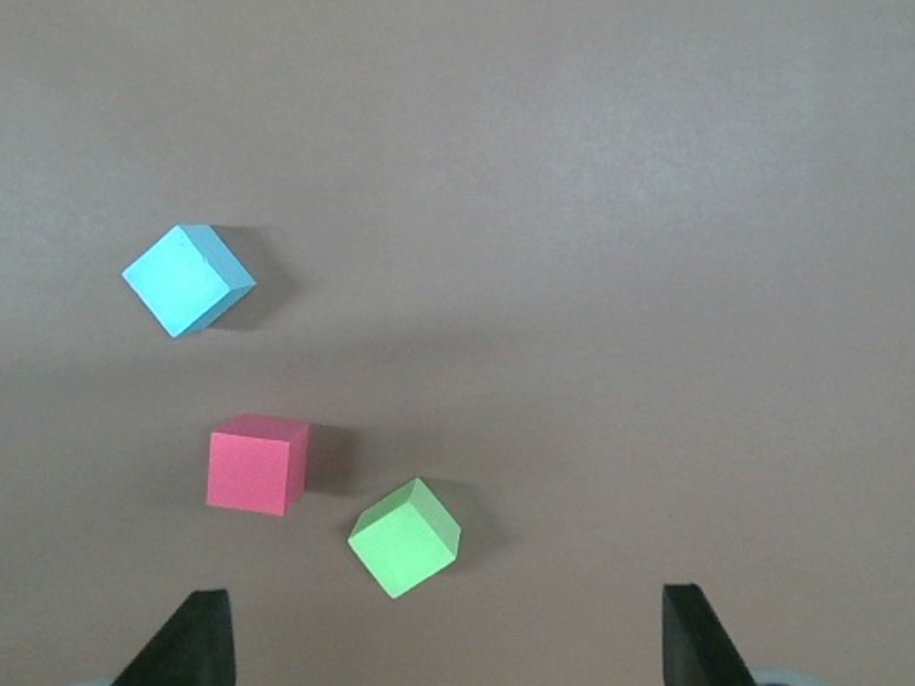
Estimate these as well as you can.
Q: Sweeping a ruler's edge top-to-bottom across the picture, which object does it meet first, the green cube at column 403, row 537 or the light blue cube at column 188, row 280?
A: the light blue cube
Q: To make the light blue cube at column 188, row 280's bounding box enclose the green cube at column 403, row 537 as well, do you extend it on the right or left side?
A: right
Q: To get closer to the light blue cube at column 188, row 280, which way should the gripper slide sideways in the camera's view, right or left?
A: left
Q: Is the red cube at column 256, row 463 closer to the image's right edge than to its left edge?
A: no
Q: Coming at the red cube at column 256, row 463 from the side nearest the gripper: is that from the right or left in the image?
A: right
